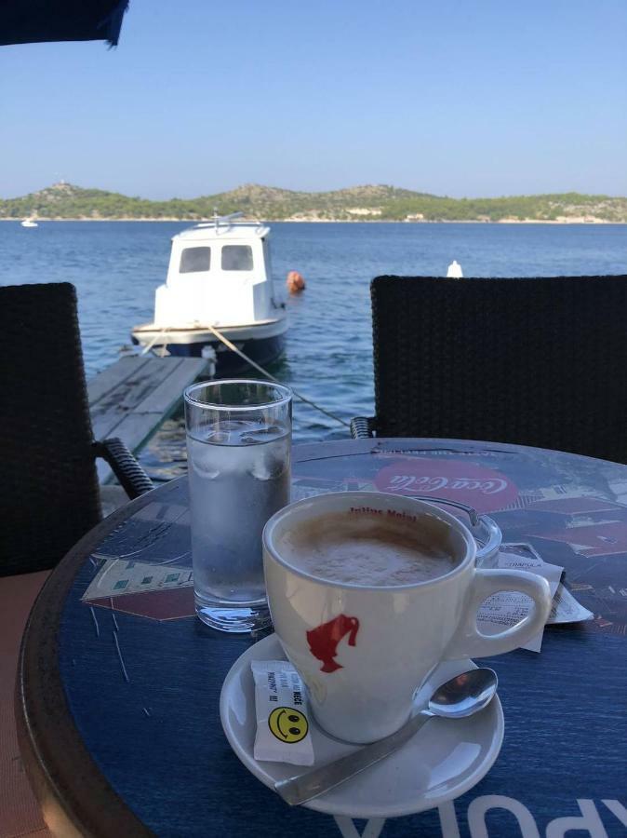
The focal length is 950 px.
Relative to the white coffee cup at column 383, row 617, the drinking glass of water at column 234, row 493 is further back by 130 millimetres.
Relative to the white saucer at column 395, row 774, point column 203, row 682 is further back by 65 millimetres.
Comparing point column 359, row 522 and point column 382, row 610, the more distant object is point column 359, row 522.
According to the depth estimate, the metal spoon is 425 millimetres from the camera.
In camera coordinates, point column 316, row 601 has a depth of 419 millimetres.
